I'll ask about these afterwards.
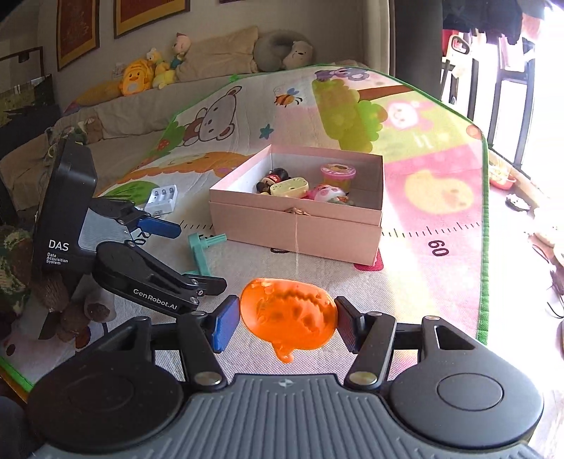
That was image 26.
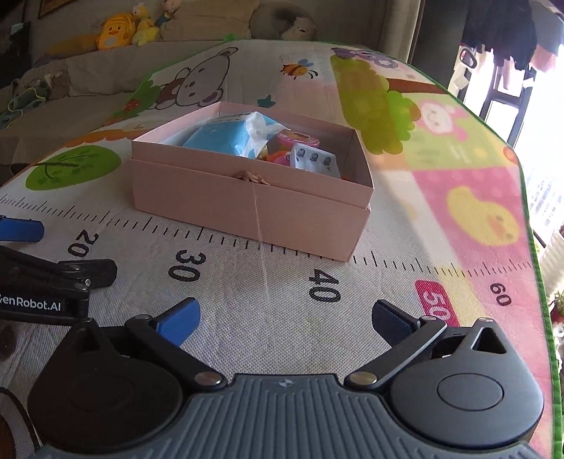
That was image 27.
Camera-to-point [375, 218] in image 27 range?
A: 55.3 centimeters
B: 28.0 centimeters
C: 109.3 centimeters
B
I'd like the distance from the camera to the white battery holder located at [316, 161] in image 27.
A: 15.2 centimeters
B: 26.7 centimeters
B
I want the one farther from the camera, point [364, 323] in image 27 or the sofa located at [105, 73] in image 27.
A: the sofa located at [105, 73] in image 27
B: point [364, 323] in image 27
A
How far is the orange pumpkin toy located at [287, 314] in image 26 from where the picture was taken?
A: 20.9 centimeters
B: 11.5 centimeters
B
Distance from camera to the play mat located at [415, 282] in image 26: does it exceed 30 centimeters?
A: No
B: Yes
A
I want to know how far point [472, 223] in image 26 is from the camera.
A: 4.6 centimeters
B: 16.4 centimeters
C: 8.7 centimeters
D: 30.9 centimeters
D
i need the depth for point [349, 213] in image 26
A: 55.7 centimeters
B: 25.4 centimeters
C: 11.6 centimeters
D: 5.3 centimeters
B
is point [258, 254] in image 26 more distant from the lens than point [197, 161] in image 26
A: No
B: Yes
A
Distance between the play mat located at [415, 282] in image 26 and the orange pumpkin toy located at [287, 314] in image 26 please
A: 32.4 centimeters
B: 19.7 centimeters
B
